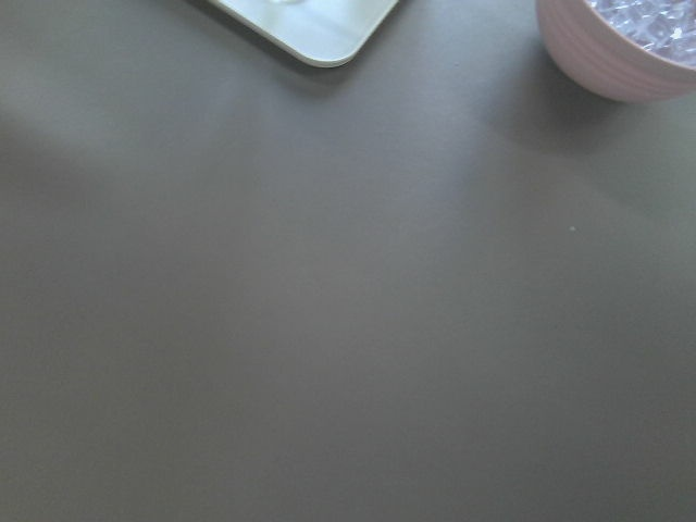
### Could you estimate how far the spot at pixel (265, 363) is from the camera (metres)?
0.356 m

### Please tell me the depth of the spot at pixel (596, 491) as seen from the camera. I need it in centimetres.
37.5 cm

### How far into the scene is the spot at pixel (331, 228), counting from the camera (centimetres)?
39.6 cm

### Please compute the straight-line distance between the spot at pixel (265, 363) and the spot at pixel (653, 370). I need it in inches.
12.3 in

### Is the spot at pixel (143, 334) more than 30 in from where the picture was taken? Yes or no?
no

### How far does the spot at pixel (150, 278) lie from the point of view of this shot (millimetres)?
358 mm

